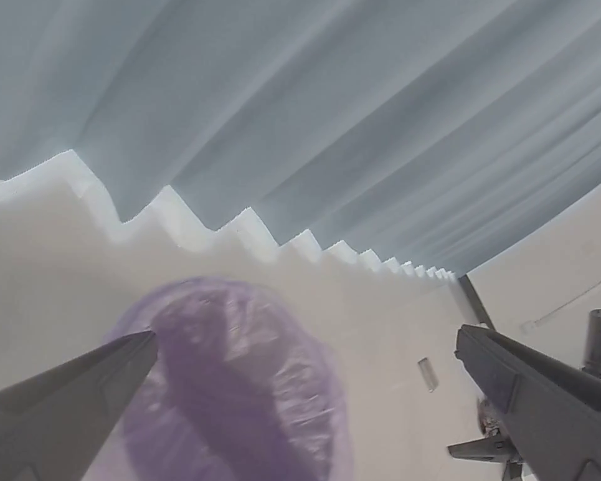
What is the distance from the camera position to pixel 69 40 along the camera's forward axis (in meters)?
0.226

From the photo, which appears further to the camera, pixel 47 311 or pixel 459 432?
pixel 459 432

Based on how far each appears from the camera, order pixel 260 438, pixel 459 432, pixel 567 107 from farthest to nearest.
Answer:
1. pixel 459 432
2. pixel 567 107
3. pixel 260 438

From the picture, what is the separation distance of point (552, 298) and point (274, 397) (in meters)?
2.307

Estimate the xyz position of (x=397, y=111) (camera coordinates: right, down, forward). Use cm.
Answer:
(18.3, -23.7, 55.6)

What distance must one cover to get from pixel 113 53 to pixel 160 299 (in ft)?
0.990

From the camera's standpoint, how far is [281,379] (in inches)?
12.09

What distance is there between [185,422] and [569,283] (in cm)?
243.1

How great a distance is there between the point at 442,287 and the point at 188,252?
1.626 m

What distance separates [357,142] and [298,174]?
142 mm

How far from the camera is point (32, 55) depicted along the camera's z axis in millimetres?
220

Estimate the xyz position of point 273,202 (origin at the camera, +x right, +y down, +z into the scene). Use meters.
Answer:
(-0.060, -0.083, 0.714)

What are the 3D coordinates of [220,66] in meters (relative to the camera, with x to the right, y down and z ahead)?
(-0.093, -0.195, 0.325)

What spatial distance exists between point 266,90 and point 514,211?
1.341m

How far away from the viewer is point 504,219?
4.428ft

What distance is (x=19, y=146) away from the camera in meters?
0.305

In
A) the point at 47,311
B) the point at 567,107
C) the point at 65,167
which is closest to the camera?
the point at 47,311

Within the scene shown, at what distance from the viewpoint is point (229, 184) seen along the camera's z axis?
544 mm

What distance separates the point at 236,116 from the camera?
477 millimetres

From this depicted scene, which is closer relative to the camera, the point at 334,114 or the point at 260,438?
the point at 260,438

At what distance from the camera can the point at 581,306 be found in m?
1.721

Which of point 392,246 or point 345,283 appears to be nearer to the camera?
point 345,283

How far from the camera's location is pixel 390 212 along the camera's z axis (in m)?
0.908
